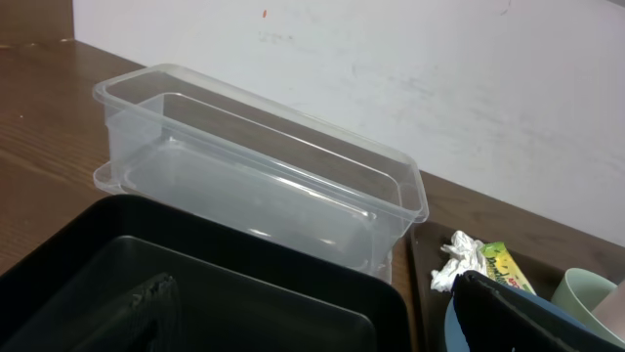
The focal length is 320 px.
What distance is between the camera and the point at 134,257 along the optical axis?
268 millimetres

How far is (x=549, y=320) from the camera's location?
6.5cm

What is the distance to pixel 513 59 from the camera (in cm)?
51.8

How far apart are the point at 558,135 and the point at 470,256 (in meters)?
0.35

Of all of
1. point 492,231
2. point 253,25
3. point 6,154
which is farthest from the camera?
point 253,25

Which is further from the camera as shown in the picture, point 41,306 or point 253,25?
point 253,25

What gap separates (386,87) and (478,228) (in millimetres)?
285

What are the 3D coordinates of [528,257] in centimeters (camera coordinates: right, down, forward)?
(31.8, 12.0, 46.8)

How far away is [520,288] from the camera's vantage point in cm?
37.4

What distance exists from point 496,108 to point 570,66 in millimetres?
120

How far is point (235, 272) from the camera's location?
29.1 centimetres

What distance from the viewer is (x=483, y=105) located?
1.829 feet

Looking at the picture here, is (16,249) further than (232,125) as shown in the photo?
No

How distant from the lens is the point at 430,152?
0.61m

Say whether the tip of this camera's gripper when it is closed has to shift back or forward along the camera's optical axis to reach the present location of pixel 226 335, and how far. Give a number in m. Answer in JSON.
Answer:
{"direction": "forward", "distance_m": 0.144}

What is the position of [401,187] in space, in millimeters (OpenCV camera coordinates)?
(100, 12, 366)

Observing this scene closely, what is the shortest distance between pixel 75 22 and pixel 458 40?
0.70 m

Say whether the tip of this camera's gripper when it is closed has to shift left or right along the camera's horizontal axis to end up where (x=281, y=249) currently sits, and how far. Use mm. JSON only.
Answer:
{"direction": "left", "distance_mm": 28}

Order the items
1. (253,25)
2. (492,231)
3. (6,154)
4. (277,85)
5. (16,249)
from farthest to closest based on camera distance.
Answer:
(277,85) > (253,25) > (492,231) > (6,154) > (16,249)

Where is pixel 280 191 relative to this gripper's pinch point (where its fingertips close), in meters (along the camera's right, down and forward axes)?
(-0.030, -0.021, 0.193)

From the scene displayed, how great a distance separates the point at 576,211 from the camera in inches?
24.51

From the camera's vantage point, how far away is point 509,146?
22.98 inches

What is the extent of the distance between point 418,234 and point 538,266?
196 millimetres

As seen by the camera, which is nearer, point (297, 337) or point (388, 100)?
point (297, 337)

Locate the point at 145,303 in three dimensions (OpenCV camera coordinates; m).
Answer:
(-0.043, 0.032, 0.080)

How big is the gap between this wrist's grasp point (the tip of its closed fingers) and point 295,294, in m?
0.21

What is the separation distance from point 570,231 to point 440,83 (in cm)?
39.8
